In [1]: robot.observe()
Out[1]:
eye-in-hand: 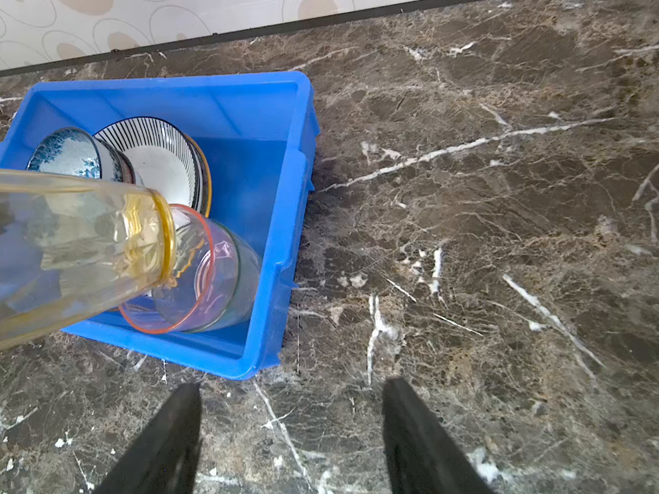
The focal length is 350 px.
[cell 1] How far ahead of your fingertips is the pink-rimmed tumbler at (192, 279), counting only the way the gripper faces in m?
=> Approx. 0.116 m
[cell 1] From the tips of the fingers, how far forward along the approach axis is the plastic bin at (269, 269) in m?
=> Approx. 0.147 m
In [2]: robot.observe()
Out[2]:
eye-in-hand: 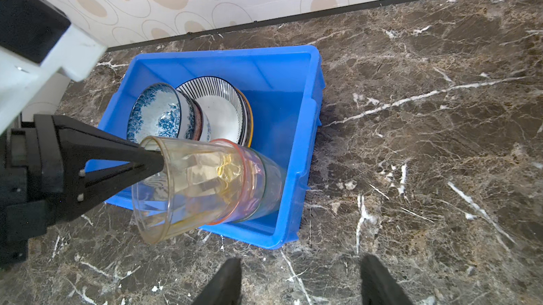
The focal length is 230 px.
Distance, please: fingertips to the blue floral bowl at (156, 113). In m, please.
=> Approx. 0.364 m
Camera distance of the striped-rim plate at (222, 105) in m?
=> Approx. 0.402 m
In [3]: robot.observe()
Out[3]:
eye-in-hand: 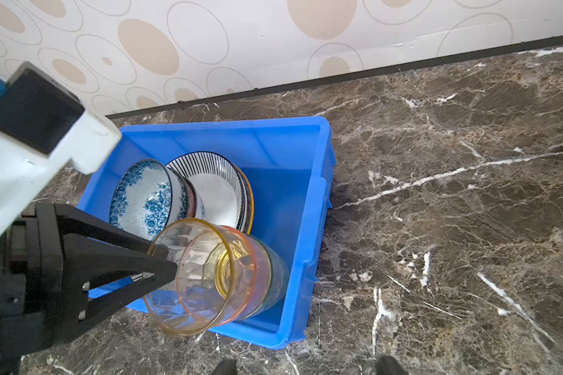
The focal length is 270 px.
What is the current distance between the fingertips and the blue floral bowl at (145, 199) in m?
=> Approx. 0.367 m
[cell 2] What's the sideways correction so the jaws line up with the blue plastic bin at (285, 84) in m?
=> Left: 0.022 m
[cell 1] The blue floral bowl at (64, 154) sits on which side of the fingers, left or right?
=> Left
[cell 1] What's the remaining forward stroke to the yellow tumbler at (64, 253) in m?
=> Approx. 0.071 m
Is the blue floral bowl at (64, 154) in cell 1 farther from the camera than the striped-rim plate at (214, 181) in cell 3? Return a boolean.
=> False
